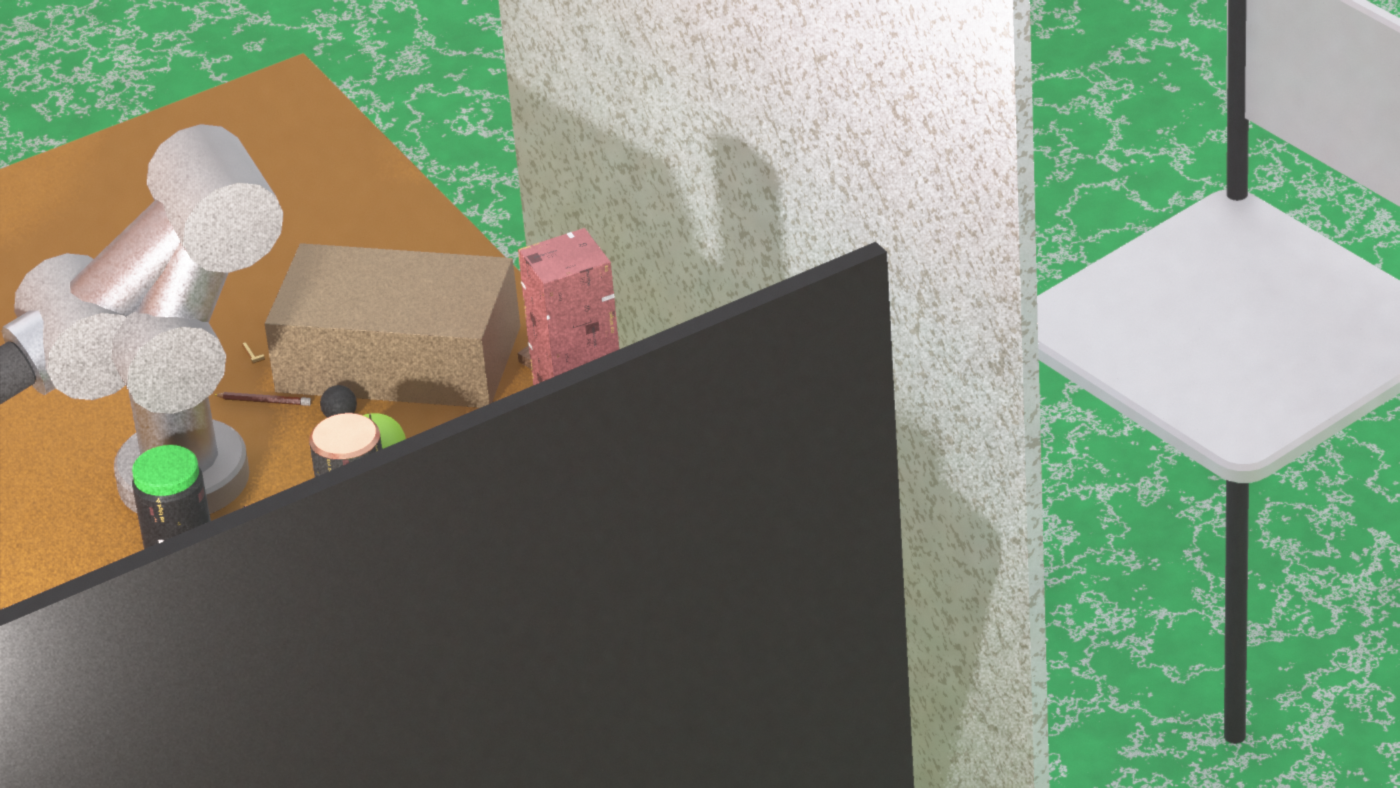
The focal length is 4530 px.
measured depth of the pencil at [265, 398] ... 4.93 m
sensor-to-ball at [338, 401] distance ... 4.87 m
larger camera distance the jar at [168, 493] or point [537, 7] ... point [537, 7]
distance camera to point [866, 190] ... 4.87 m
point [303, 267] depth (from camera) ... 4.96 m
point [105, 772] depth from viewpoint ... 4.07 m
the box at [567, 303] depth estimate ... 4.78 m
